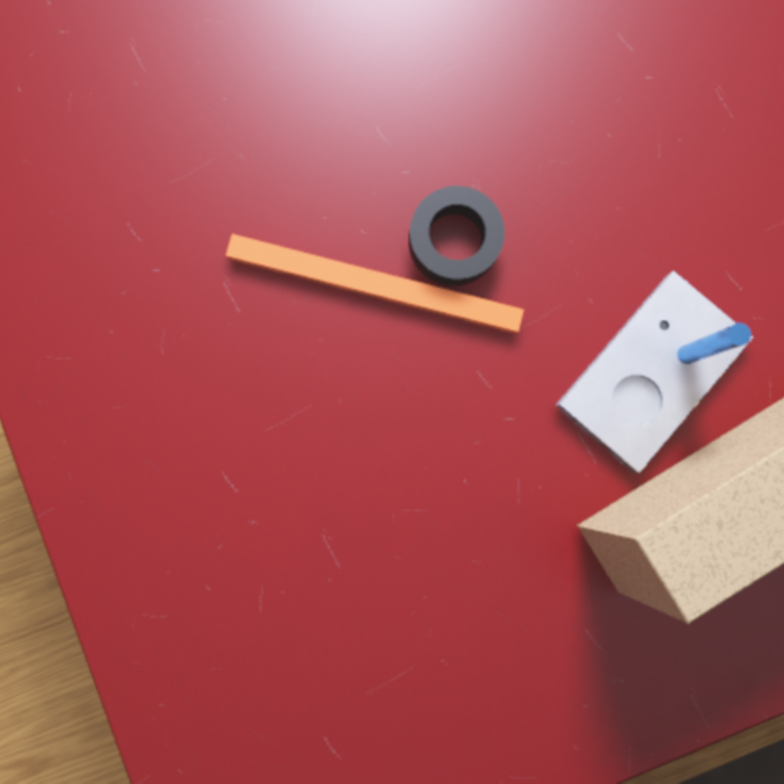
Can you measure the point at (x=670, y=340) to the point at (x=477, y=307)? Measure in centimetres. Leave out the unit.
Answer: 11
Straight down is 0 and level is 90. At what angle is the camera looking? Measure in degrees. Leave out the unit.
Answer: 6
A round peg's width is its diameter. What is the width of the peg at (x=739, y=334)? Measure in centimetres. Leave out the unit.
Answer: 1
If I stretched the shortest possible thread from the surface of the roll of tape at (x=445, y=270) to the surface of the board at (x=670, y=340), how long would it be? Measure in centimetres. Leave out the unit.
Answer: 8
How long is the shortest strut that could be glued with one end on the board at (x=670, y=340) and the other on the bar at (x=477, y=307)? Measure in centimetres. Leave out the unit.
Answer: 4
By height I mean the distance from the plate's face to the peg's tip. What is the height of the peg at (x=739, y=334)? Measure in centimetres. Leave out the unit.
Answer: 7
